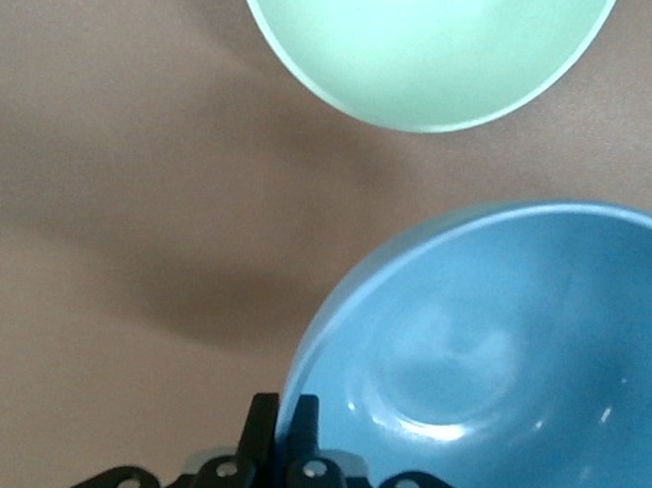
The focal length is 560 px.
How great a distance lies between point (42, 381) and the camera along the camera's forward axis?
0.284 m

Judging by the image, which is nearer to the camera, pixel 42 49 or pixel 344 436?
pixel 344 436

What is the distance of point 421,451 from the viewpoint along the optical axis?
198 millimetres

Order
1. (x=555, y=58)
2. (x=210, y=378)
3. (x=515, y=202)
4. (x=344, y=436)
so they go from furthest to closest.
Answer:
(x=210, y=378) → (x=555, y=58) → (x=344, y=436) → (x=515, y=202)

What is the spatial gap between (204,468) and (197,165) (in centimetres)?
16.2

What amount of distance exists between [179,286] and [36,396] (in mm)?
98

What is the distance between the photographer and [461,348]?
0.192m

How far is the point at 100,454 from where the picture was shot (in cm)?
30.4

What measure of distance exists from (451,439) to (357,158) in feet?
0.424

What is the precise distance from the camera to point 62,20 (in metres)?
0.225

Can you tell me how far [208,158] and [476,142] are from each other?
0.125 m

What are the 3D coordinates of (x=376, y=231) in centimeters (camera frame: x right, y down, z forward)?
(2.5, -0.6, 27.6)

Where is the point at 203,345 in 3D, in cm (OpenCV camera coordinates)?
(-6.3, 5.2, 28.8)

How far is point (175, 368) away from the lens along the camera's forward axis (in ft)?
0.953

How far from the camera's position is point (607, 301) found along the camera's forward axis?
0.562 feet

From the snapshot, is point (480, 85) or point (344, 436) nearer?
point (344, 436)

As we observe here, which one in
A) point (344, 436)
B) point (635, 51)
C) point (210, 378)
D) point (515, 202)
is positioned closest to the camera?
point (515, 202)

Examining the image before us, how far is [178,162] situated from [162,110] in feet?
0.078

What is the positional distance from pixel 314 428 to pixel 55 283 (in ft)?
0.586

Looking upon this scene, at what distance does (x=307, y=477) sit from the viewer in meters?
0.116

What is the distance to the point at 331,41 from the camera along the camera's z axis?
0.708ft

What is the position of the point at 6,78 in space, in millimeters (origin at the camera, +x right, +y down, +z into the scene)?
(-133, -69, 230)
